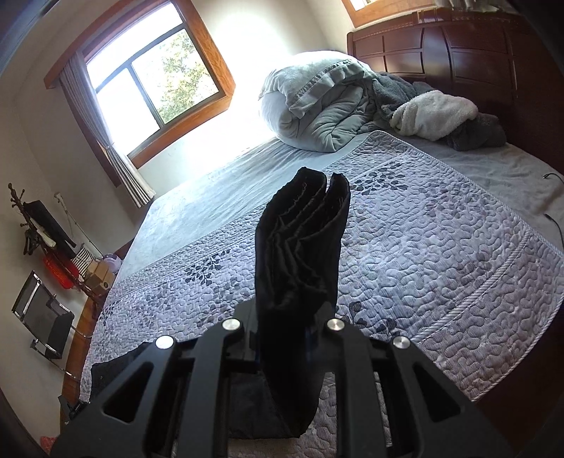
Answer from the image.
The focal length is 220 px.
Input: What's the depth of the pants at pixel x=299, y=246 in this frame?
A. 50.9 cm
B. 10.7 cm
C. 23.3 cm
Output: B.
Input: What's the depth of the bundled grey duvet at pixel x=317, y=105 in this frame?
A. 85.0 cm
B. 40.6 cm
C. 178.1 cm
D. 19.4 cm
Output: A.
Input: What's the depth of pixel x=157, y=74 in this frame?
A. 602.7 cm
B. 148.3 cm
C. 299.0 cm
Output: B.
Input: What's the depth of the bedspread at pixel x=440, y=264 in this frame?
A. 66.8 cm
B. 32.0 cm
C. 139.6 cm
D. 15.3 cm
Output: B.
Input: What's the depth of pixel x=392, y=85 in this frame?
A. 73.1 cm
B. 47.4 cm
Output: A.
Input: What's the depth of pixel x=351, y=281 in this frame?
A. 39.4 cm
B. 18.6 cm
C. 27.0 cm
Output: A.
